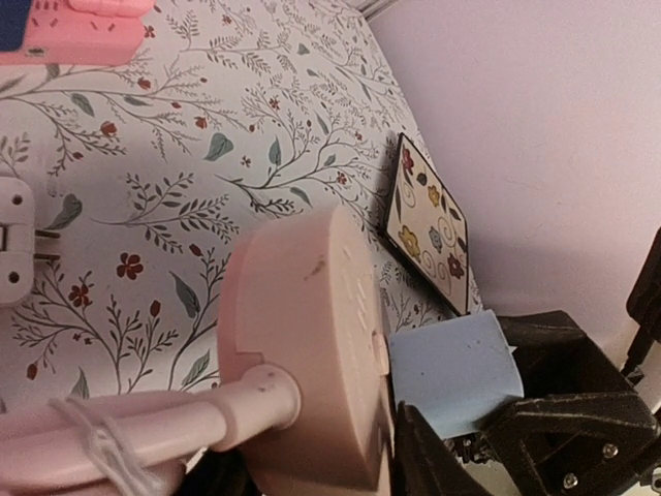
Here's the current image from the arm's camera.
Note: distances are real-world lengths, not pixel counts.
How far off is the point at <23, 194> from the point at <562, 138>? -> Around 0.693 m.
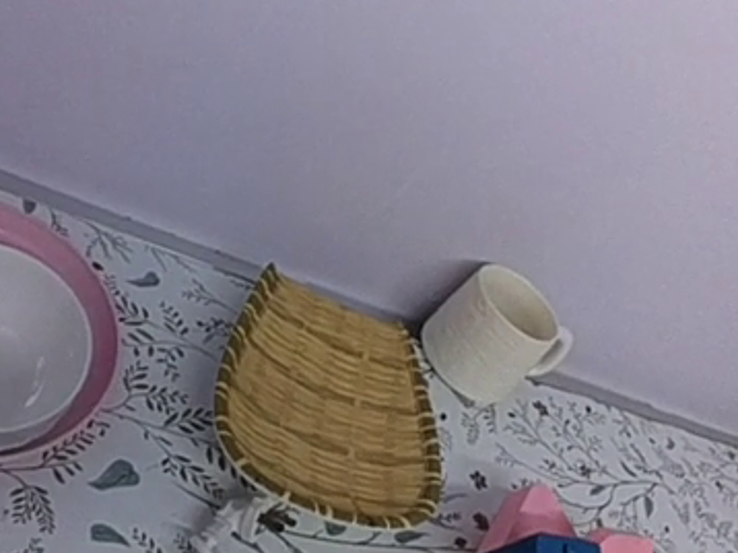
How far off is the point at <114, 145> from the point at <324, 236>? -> Around 0.189 m.
